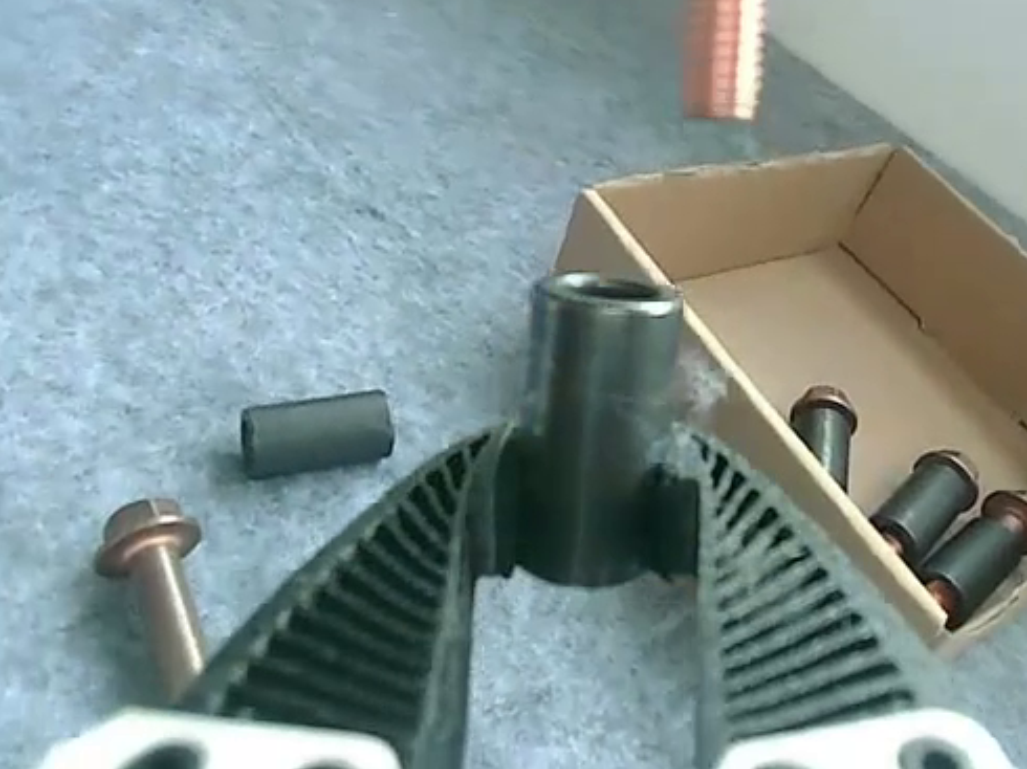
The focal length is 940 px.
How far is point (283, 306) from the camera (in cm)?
27.6
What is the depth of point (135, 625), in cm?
19.8
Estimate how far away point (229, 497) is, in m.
0.226
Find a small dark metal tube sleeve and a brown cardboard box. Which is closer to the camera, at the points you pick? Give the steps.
Small dark metal tube sleeve: pixel (596, 415), depth ~ 10.6 cm
Brown cardboard box: pixel (841, 269), depth ~ 37.9 cm
Comparison: 10.6 < 37.9
Closer to the camera: small dark metal tube sleeve
